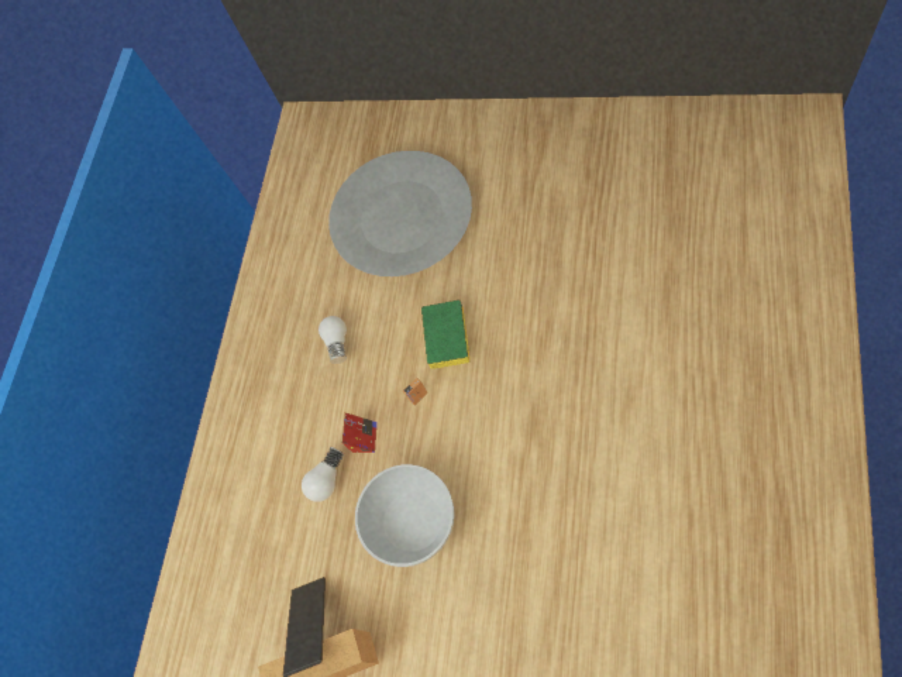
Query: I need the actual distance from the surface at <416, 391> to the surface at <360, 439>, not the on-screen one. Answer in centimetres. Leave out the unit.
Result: 10.6
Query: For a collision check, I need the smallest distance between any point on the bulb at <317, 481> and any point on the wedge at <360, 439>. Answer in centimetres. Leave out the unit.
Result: 0.9
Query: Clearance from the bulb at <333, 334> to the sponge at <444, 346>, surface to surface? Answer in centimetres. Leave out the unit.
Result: 12.0
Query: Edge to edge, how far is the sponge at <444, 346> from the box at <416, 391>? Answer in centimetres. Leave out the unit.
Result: 3.2
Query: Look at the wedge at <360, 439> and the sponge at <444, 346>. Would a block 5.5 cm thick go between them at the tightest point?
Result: yep
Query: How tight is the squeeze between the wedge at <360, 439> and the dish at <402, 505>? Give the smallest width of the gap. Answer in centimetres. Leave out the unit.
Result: 6.1
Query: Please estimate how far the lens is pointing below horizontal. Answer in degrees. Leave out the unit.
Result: 64
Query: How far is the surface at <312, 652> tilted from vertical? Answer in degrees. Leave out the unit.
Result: 47
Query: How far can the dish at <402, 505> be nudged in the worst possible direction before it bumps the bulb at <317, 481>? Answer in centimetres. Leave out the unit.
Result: 5.5
